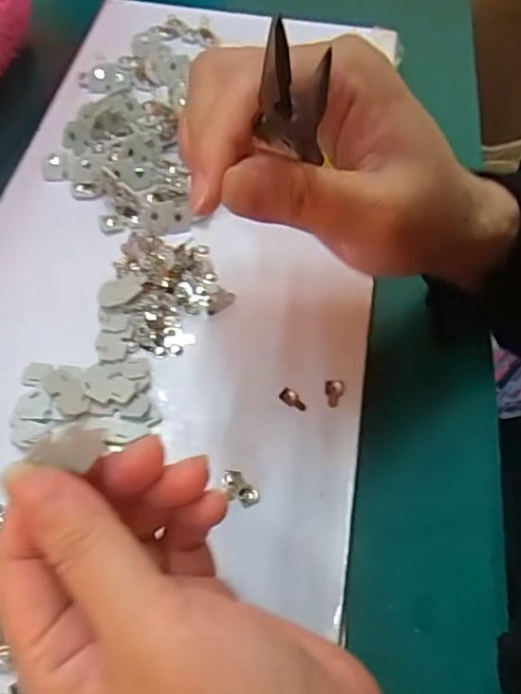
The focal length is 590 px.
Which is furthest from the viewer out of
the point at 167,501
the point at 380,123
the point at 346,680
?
the point at 380,123

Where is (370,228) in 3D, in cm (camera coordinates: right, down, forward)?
(3.6, -3.8, 20.9)

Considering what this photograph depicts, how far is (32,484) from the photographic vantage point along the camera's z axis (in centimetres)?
14.5

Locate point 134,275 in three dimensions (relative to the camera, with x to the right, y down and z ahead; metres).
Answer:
(-0.064, -0.035, 0.299)

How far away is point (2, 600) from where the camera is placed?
14.5 centimetres

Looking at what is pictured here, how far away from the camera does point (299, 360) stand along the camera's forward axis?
28.2 centimetres

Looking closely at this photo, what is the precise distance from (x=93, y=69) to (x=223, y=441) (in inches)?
10.38

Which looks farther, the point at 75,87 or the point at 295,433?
the point at 75,87

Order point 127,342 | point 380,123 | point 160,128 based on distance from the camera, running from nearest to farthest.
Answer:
point 380,123 < point 127,342 < point 160,128

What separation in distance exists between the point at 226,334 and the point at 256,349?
0.017 meters

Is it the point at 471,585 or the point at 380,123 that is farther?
the point at 471,585

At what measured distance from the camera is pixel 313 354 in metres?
0.284

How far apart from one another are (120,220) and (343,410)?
15.9 cm

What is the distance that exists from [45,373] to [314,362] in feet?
0.408

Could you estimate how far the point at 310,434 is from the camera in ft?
0.845

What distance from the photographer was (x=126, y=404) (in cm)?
25.2

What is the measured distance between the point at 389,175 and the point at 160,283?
0.130 metres

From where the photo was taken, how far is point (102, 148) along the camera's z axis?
13.86 inches

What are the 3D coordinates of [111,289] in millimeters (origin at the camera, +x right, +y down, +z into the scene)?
(-74, -28, 294)

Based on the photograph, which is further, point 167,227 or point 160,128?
point 160,128

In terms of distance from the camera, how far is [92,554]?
135 millimetres

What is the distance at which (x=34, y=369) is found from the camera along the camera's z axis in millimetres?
264
